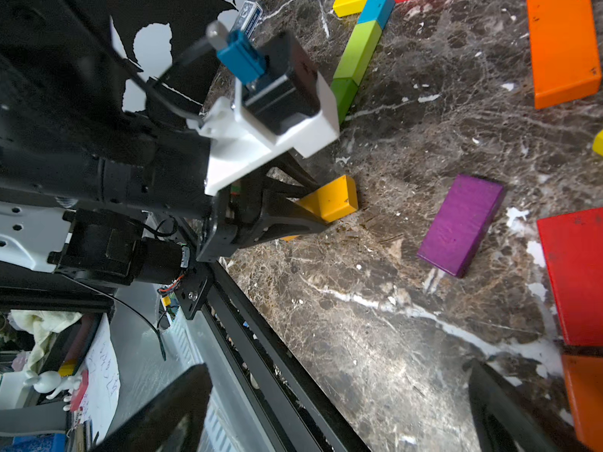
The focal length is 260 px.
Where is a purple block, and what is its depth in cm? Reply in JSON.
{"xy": [473, 199], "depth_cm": 16.2}
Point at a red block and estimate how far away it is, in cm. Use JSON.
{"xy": [602, 314], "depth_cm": 11.6}
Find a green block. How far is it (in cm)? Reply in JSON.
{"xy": [366, 31], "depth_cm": 26.8}
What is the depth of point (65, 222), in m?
0.30
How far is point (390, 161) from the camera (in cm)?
22.6
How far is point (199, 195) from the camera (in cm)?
17.2
